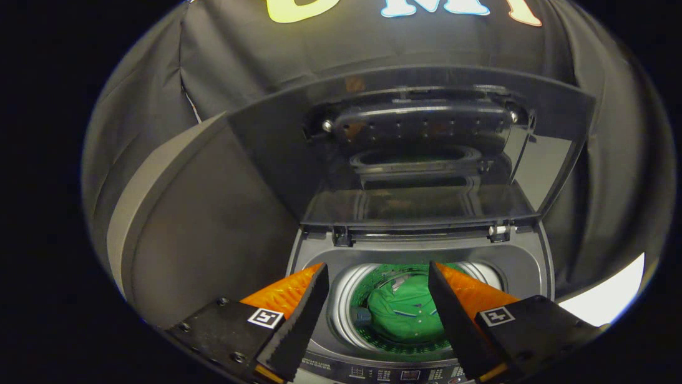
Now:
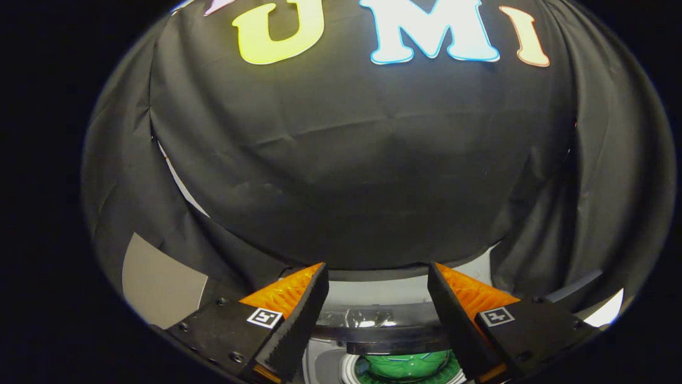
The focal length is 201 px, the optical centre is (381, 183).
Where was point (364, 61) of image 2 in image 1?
[375, 15]
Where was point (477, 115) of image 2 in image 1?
[476, 55]
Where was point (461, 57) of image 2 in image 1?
[456, 11]
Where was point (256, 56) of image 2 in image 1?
[283, 17]
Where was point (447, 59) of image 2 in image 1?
[444, 13]
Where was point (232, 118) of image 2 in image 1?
[260, 64]
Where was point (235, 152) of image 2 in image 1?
[260, 93]
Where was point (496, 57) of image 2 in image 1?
[487, 12]
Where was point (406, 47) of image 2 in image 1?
[409, 5]
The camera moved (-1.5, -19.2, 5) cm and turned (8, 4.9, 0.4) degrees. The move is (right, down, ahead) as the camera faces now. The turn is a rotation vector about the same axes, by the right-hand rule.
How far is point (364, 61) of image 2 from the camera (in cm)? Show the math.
Same point in image 1: (375, 15)
Lens distortion: too large to triangulate
Depth by eye ≈ 43.9 cm
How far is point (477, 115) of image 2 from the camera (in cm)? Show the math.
Same point in image 1: (476, 55)
Lens distortion: too large to triangulate
Depth by eye ≈ 52.1 cm
